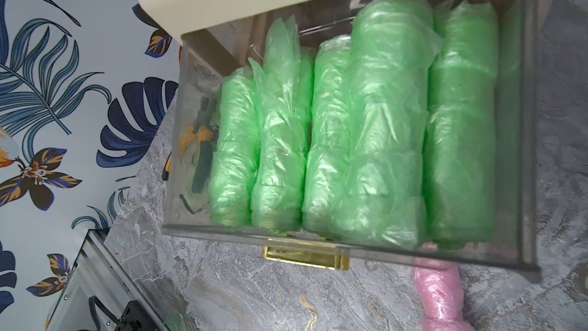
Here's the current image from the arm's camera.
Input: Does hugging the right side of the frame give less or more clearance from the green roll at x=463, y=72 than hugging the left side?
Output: less
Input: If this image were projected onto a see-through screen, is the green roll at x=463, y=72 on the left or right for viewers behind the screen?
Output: left
